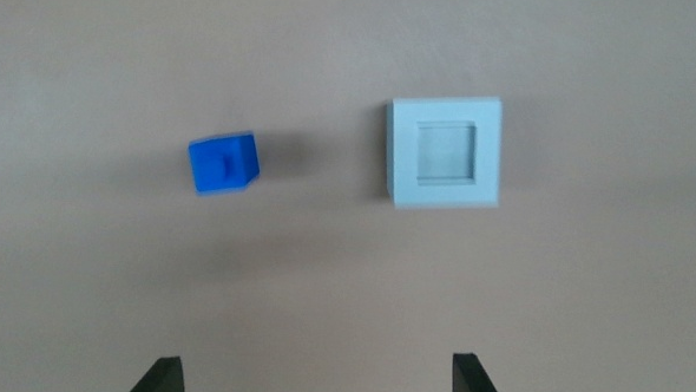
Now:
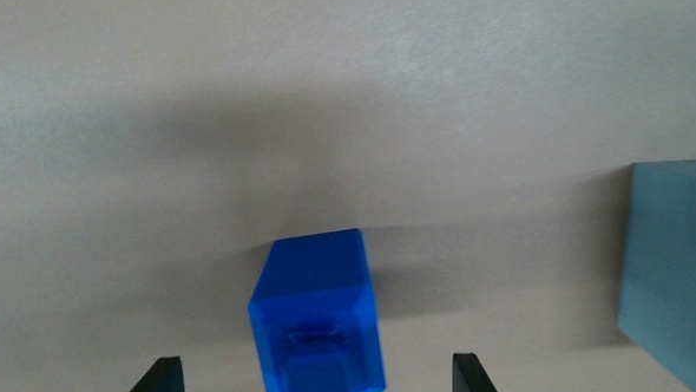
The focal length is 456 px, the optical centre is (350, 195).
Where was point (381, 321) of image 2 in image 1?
[264, 181]
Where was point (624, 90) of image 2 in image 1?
[382, 64]
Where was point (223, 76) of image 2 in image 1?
[187, 50]
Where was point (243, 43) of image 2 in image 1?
[197, 35]
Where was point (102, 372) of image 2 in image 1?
[118, 203]
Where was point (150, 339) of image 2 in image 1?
[144, 185]
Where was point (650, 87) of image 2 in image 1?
[395, 64]
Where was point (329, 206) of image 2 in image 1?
[237, 117]
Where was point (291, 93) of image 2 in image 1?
[219, 60]
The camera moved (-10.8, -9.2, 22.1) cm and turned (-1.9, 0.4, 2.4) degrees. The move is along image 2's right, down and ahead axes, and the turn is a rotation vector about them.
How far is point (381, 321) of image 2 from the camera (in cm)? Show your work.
Same point in image 1: (264, 181)
Lens distortion: small
Corrected for the turn = (264, 181) rotated by (1.9, -0.4, -2.4) degrees = (260, 170)
Parallax in y = 170 - 321 = -151 px
Pixels from centre = 170 - 195 = -25 px
Depth = (focal length * move down - pixels from centre * move ahead) / parallax = (456 * (-9.2) - (-25) * 22.1) / (-151) = (-4195.2 - (-552.5)) / (-151) = -3642.7 / (-151) = 24.1 cm
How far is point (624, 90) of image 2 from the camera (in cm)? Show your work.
Same point in image 1: (382, 64)
Lens distortion: small
Corrected for the turn = (382, 64) rotated by (1.9, -0.4, -2.4) degrees = (373, 46)
Parallax in x = 373 - 624 = -251 px
Pixels from centre = 373 - 350 = 23 px
Depth = (focal length * move right - pixels from centre * move ahead) / parallax = (456 * (-10.8) - 23 * 22.1) / (-251) = (-4924.8 - 508.3) / (-251) = -5433.1 / (-251) = 21.6 cm
